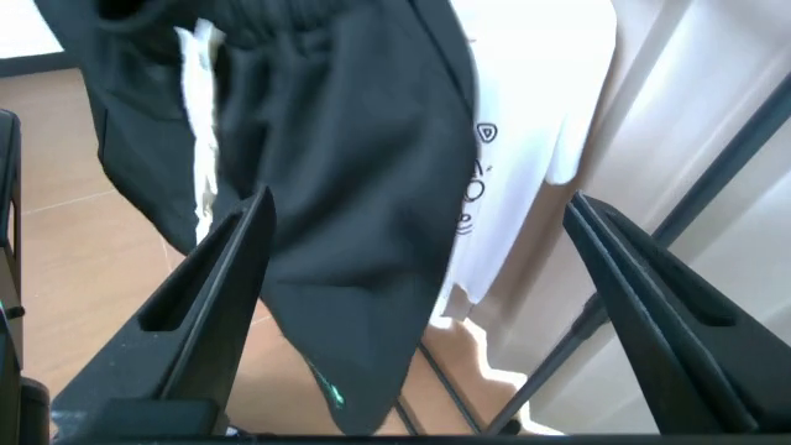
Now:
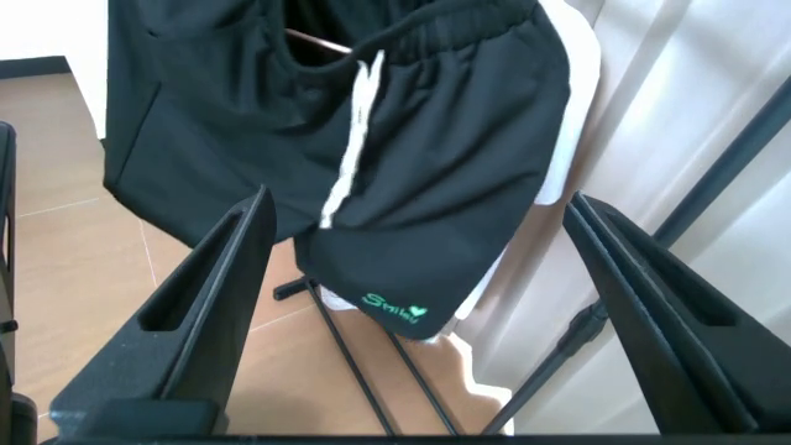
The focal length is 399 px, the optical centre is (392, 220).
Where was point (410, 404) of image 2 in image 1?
[425, 390]
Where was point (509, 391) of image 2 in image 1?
[525, 375]
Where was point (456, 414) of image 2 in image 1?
[471, 399]
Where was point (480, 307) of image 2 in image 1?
[493, 293]
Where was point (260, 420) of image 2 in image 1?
[276, 406]
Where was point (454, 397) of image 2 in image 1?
[468, 382]
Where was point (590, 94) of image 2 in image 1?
[605, 67]
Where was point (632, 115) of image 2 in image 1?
[650, 87]
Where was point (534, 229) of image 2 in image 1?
[548, 210]
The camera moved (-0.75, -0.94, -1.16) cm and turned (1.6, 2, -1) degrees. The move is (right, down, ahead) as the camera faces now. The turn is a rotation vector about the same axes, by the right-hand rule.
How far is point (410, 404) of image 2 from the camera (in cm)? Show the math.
In image 1: (425, 390)
Lens distortion: small
Without the rotation = (425, 390) rotated by (-1.6, -2, 1) degrees = (408, 403)
Disparity in x = 408 - 410 = -2 px, too small to triangulate
Estimated depth ≈ 120.0 cm
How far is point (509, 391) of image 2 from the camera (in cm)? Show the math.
In image 1: (525, 375)
Lens distortion: small
Without the rotation = (525, 375) rotated by (-1.6, -2, 1) degrees = (508, 388)
Disparity in y = 388 - 391 = -3 px, too small to triangulate
Estimated depth ≈ 121.6 cm
